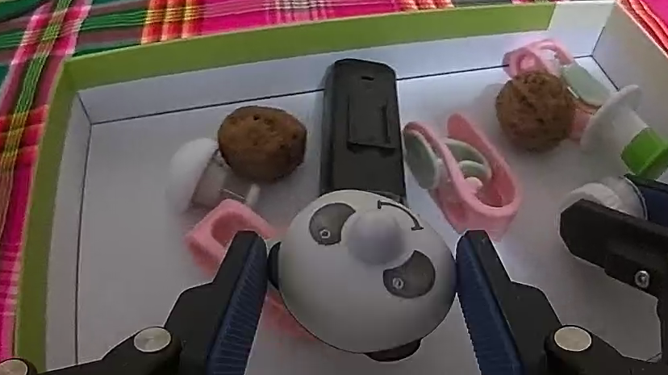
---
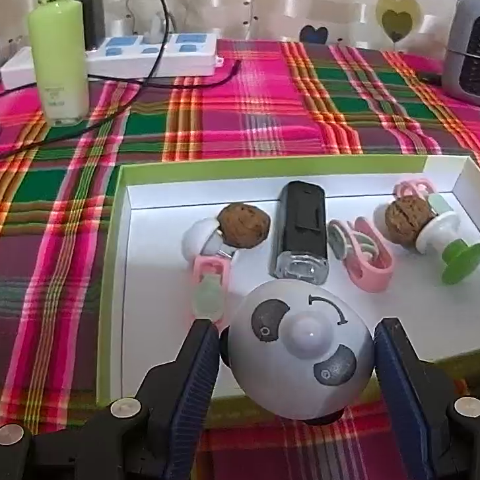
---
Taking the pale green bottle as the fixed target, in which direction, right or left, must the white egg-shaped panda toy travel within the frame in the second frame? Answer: left
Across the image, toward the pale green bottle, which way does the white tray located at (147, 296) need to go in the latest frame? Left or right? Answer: left
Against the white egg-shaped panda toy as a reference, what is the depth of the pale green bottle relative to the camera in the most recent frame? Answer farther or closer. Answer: farther
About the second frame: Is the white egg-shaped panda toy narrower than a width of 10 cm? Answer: yes
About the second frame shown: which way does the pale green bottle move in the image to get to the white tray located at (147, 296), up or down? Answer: down
